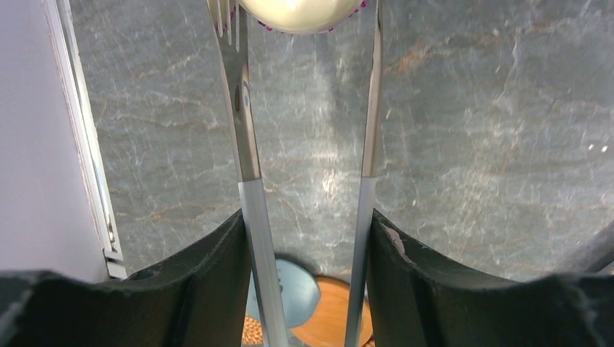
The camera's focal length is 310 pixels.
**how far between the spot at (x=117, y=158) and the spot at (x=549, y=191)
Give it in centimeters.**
35.7cm

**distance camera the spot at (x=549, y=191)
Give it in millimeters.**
214mm

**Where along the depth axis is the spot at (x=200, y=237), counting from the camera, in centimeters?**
30.6cm

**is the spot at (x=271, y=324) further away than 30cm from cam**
no

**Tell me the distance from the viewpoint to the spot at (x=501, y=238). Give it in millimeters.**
235mm

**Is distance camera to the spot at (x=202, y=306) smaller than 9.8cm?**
yes

